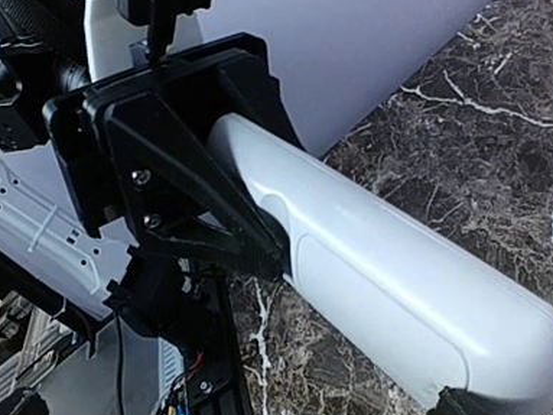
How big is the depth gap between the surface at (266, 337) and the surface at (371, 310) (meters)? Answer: approximately 0.420 metres
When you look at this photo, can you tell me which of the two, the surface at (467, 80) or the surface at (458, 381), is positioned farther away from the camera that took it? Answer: the surface at (467, 80)
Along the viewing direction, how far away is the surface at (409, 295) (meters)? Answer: approximately 0.106 metres
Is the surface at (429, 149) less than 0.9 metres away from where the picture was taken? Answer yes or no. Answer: yes
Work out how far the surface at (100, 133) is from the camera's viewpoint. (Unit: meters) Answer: approximately 0.170 metres
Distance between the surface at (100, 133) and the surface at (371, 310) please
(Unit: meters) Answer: approximately 0.115 metres
